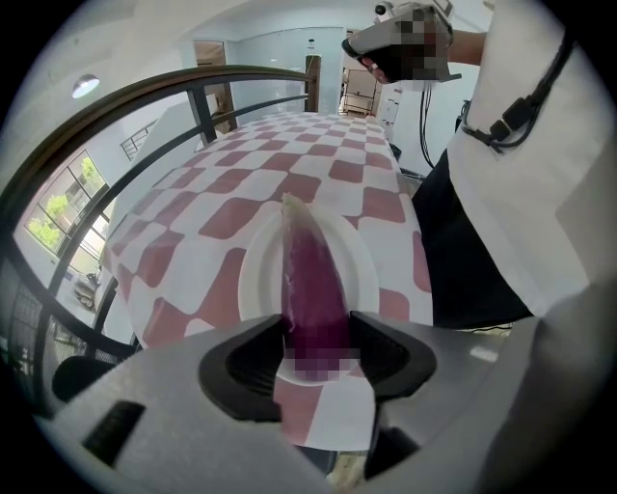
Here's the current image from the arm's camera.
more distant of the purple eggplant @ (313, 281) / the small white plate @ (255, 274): the small white plate
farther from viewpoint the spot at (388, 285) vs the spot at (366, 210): the spot at (366, 210)
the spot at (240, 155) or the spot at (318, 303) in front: the spot at (318, 303)
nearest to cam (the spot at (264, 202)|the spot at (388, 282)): the spot at (388, 282)
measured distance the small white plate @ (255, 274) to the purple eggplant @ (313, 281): 81 mm
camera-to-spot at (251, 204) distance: 206 mm
